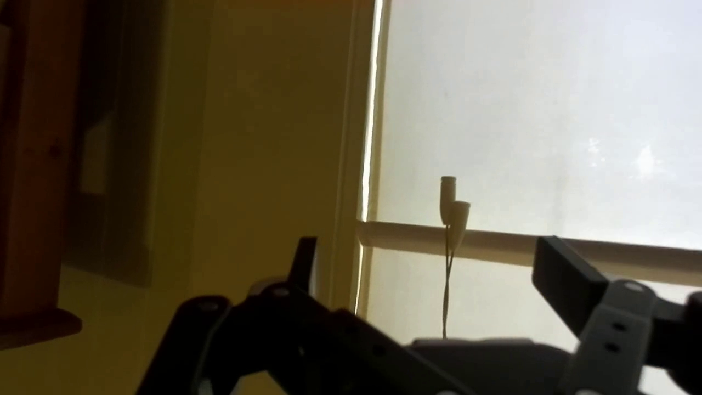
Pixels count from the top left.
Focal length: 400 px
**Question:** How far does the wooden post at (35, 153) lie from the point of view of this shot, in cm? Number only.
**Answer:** 32.6

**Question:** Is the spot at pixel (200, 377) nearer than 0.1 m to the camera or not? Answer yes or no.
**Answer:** yes

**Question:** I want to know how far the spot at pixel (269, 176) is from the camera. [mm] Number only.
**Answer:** 326

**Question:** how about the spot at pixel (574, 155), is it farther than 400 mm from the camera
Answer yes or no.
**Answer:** no

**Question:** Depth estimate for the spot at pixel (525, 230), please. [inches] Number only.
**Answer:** 10.2

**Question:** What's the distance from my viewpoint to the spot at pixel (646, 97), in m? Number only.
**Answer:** 0.235

